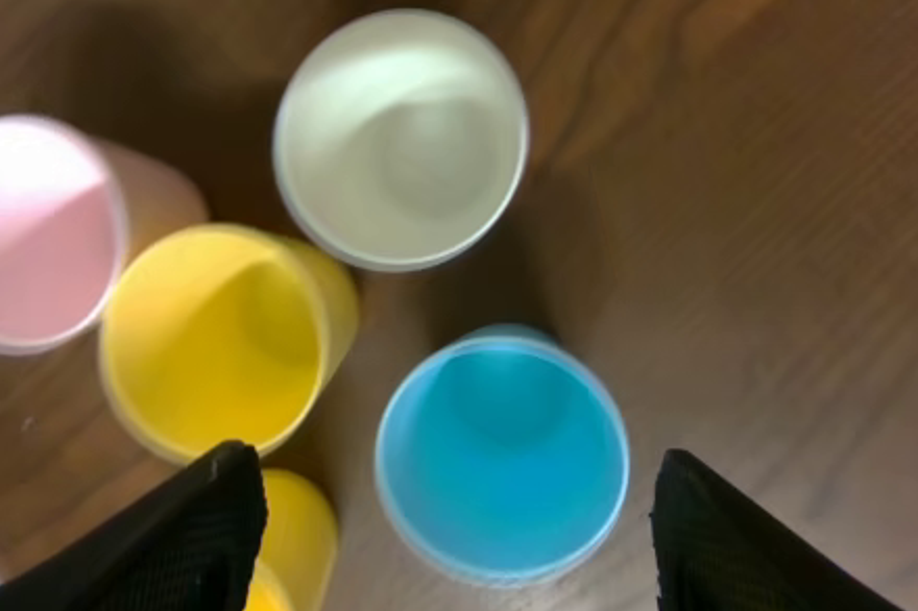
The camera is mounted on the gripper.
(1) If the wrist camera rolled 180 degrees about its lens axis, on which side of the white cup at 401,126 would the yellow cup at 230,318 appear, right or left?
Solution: right
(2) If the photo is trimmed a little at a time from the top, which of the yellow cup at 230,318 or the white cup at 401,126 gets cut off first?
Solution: the white cup
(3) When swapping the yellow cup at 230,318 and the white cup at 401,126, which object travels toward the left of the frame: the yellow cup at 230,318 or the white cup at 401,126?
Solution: the white cup
